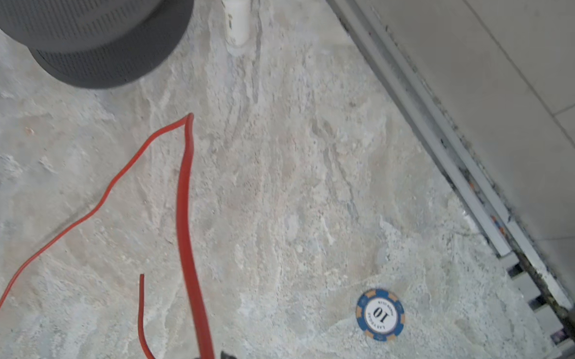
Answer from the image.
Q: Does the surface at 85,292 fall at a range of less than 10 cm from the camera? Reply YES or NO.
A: NO.
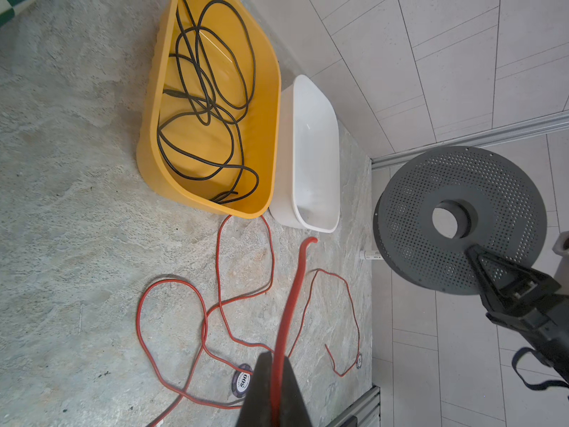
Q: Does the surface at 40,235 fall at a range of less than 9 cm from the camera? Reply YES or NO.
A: NO.
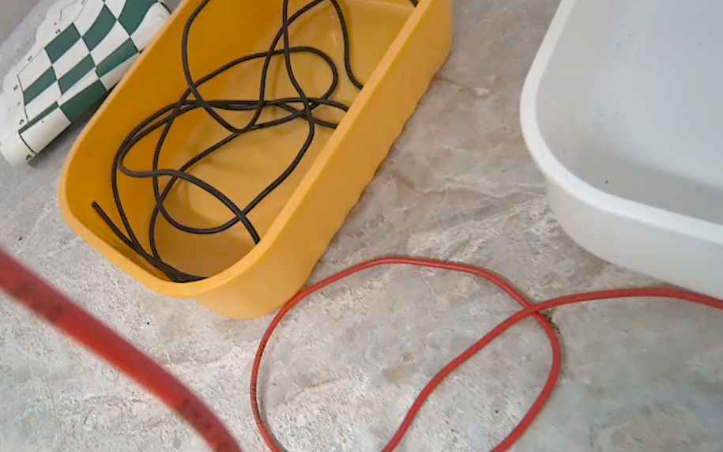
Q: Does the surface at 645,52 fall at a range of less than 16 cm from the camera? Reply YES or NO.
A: NO.
